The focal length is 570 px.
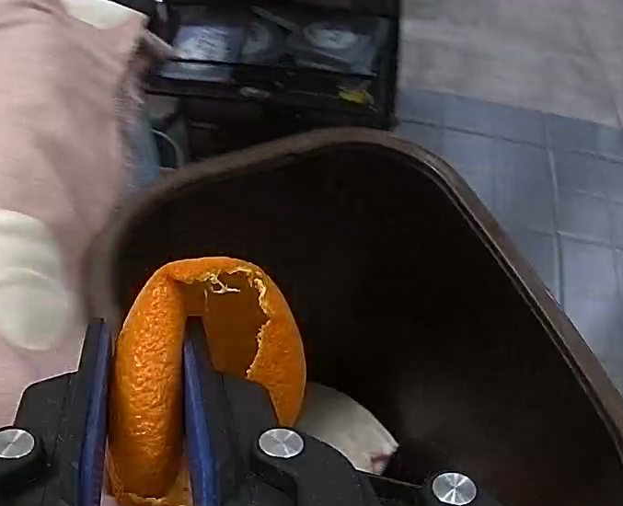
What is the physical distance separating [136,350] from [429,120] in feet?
4.812

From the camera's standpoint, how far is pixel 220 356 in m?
0.122

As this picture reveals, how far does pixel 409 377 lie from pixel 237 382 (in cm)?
34.9

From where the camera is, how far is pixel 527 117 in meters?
1.510

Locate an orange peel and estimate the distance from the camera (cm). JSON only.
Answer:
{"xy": [151, 393], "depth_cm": 10.0}

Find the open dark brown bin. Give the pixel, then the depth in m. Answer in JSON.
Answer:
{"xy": [467, 247], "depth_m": 0.316}

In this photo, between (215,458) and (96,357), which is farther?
(96,357)

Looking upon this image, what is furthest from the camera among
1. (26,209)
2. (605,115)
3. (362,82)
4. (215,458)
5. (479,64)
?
(479,64)

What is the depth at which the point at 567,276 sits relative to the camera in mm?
1131

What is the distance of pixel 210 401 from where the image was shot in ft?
0.306

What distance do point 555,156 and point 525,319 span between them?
1.270 meters

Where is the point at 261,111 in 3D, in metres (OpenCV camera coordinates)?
(-0.066, -0.198, 0.780)

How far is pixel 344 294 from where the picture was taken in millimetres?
422

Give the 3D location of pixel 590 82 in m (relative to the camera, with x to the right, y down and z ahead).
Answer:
(1.066, -0.570, 1.845)

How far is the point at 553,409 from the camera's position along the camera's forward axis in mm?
268

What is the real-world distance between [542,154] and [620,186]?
235 mm

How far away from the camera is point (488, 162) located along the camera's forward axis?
1366 mm

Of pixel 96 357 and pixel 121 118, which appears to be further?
pixel 121 118

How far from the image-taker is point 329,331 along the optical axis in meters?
0.459
